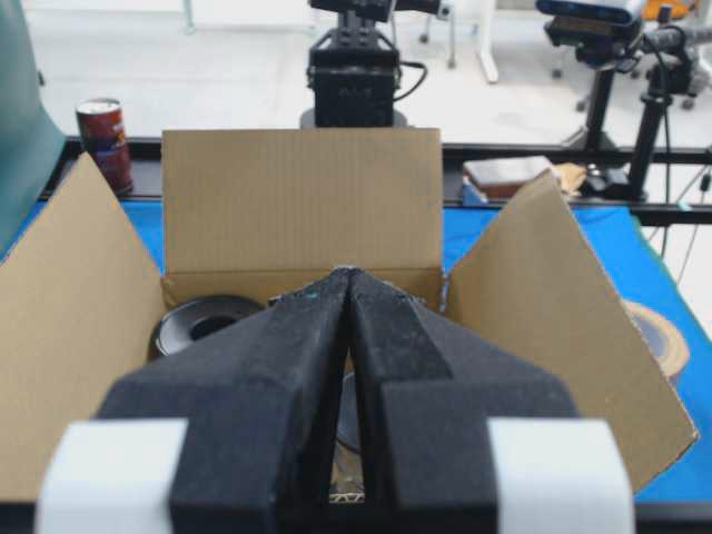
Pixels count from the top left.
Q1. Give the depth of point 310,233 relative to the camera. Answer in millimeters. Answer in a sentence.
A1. Relative to the camera, point 310,233 sits at a depth of 551 mm.

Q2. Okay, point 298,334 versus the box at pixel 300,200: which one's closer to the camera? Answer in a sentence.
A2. Looking at point 298,334 and the box at pixel 300,200, the camera sits closer to point 298,334.

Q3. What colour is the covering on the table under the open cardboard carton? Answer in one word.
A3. Blue

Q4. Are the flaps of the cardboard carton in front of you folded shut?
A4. No, they're open.

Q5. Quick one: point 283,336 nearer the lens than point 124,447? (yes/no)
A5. no

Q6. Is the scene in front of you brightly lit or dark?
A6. The scene is brightly lit, with a pale, bright floor in the background.

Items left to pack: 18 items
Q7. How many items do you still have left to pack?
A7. 18 items

